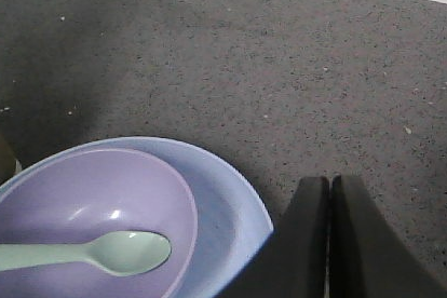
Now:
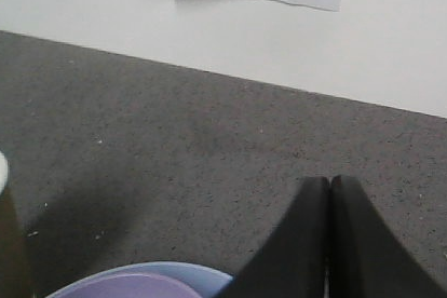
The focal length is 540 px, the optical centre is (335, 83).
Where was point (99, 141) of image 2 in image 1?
[62, 18]
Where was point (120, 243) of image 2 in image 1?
[93, 119]
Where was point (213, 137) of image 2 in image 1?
[179, 15]
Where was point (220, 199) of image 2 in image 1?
[190, 77]
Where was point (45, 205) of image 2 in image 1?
[14, 82]
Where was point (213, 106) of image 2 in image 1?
out of view
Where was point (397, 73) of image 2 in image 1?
out of view
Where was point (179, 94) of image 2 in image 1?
out of view
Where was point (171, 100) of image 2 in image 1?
out of view
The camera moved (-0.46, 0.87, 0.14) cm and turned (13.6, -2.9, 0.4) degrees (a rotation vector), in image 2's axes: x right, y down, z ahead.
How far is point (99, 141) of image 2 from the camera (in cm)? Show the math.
Match in image 1: (62, 18)
Lens distortion: small
Without the rotation = (62, 18) rotated by (-13.6, 2.9, -0.4) degrees = (96, 149)
Disparity in y = 149 − 141 = 8 px, too small to triangulate
Estimated depth ≈ 56.8 cm
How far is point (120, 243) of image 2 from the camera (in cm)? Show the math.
Match in image 1: (93, 119)
Lens distortion: small
Without the rotation = (93, 119) rotated by (-13.6, 2.9, -0.4) degrees = (116, 252)
Disparity in y = 252 − 243 = 9 px, too small to triangulate
Estimated depth ≈ 46.7 cm
